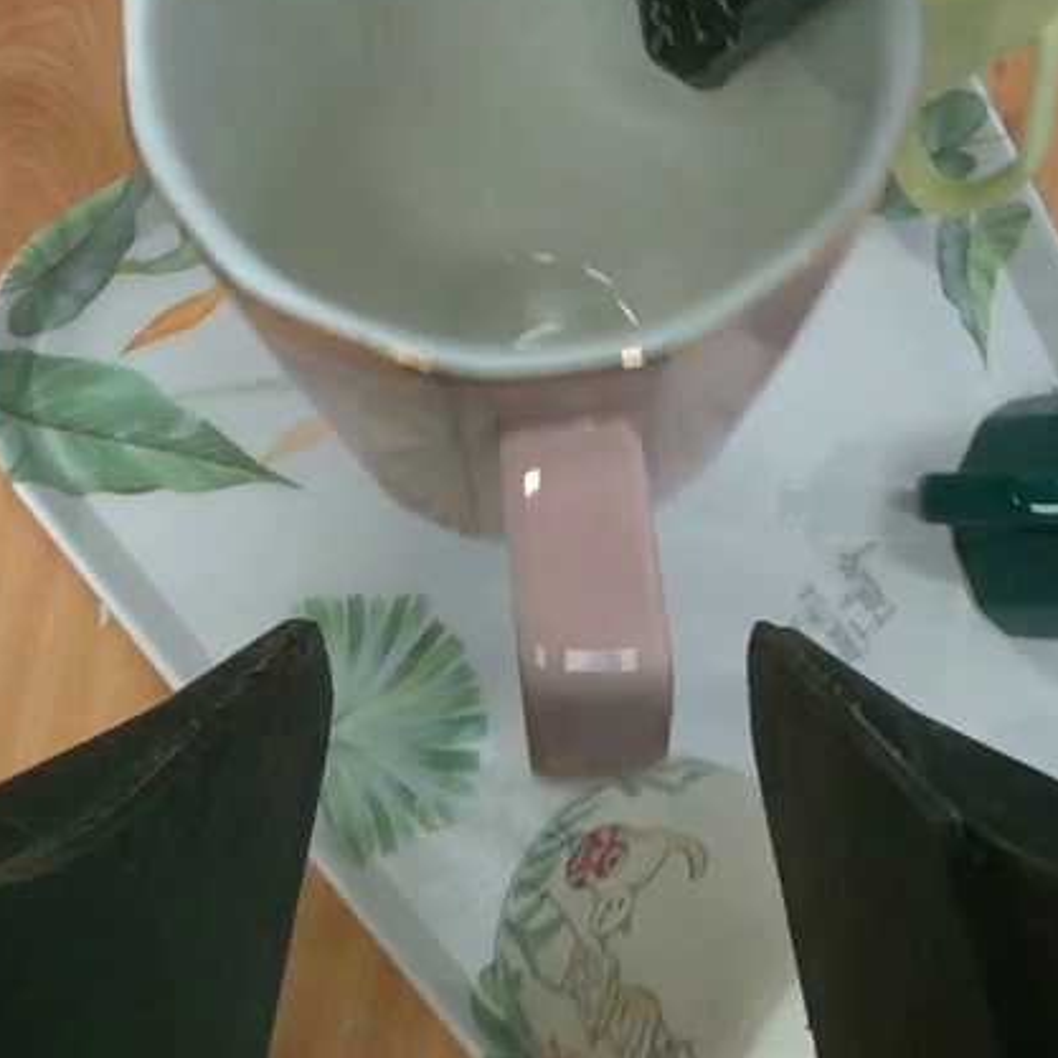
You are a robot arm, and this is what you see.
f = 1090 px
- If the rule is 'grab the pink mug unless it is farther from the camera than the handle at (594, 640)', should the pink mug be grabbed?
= no
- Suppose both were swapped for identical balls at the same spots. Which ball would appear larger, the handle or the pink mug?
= the handle
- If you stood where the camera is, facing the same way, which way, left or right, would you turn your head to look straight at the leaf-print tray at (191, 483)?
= left
